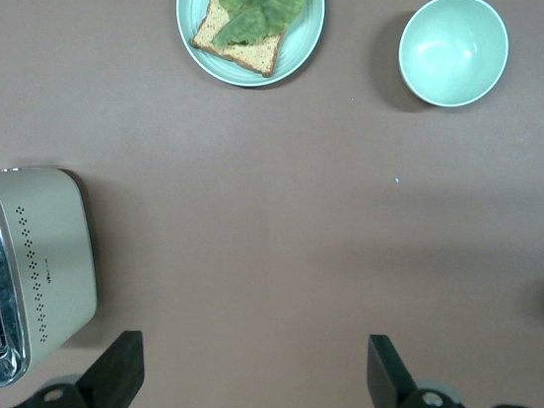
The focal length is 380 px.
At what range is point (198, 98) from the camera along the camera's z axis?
552mm

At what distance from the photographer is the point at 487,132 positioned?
530 millimetres

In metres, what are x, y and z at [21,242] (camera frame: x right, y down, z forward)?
(-0.286, 0.044, 0.437)

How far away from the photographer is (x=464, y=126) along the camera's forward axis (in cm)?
53.1

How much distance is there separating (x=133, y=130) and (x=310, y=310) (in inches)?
14.90

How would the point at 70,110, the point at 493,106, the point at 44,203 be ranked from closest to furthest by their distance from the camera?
the point at 44,203 → the point at 493,106 → the point at 70,110

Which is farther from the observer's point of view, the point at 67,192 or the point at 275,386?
the point at 275,386

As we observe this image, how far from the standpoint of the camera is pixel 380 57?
52.7cm

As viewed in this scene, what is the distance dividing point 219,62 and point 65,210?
0.963 ft

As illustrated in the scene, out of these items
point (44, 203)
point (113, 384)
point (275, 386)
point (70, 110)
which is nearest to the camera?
point (113, 384)

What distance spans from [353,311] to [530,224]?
11.35 inches

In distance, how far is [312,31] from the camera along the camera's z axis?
0.517 metres

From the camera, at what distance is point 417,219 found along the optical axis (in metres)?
0.553

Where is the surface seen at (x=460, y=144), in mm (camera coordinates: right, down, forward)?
(268, -84, 535)

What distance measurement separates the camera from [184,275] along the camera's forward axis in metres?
0.590

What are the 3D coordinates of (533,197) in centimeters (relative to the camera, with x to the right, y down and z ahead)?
(37.7, -0.9, 53.7)

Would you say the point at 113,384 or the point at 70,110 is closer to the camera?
the point at 113,384

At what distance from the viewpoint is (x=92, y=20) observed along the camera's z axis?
0.547m

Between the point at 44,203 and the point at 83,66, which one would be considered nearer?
the point at 44,203

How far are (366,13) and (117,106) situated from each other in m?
0.375

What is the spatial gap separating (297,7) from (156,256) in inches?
16.02

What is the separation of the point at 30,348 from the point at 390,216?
1.615 feet

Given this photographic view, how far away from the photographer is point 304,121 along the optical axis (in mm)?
546
